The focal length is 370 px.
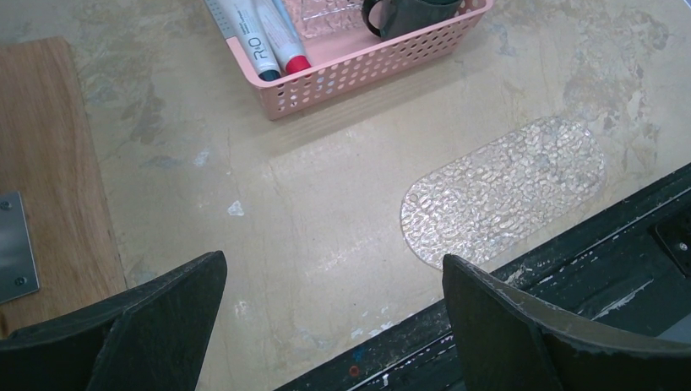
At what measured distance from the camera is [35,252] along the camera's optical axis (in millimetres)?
339

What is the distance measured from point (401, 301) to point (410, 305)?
1.1cm

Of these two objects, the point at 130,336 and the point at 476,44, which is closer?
the point at 130,336

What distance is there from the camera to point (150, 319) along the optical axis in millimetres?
92

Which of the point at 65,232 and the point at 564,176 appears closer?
the point at 65,232

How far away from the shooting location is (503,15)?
51.9cm

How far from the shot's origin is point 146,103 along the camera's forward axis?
1.348 ft

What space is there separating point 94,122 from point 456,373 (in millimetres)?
465

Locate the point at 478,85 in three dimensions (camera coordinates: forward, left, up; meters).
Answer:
(0.476, -0.175, 0.144)

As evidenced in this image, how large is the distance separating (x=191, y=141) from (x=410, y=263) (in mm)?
275

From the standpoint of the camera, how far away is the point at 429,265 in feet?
1.30

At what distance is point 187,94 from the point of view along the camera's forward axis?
1.379 feet

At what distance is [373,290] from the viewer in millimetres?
381

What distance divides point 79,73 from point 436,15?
1.328 feet

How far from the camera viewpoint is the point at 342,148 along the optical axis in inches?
16.74

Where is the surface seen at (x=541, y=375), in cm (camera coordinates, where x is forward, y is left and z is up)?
(7.1, -3.9, -3.6)

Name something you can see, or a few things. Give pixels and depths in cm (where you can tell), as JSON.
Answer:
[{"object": "wooden board", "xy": [39, 164], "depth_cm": 36.3}, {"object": "slim pale strip", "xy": [214, 8]}, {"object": "tubes", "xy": [271, 39], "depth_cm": 42.4}]

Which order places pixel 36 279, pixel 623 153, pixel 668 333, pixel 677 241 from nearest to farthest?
pixel 36 279, pixel 668 333, pixel 677 241, pixel 623 153
